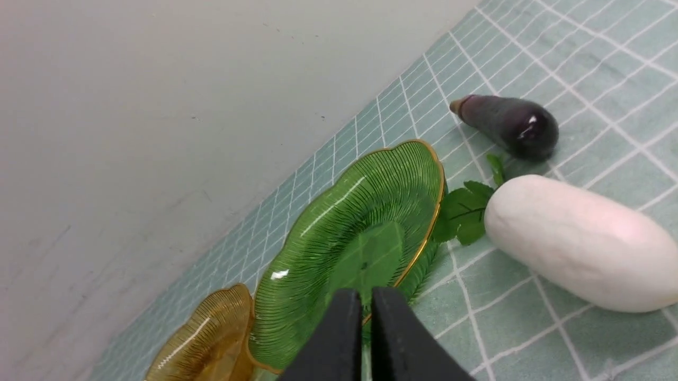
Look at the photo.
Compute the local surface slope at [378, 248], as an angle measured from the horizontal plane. 1°
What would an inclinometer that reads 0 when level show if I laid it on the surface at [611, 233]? 22°
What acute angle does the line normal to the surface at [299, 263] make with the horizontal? 37°
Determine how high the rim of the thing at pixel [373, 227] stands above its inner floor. 1.6 inches
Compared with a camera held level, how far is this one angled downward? 20°
